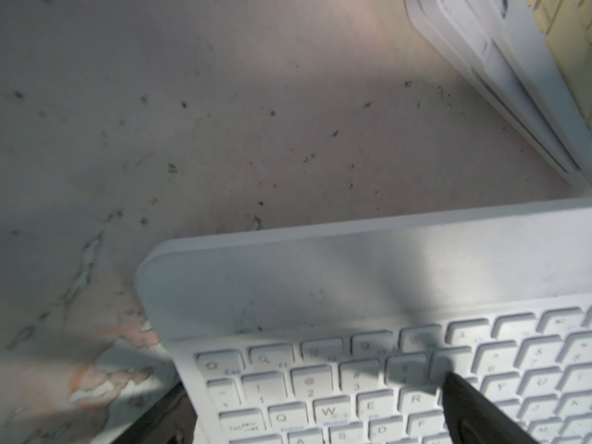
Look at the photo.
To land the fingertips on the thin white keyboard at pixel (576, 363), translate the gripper 3.6 inches right, 0.4 inches up and 0.1 inches back.
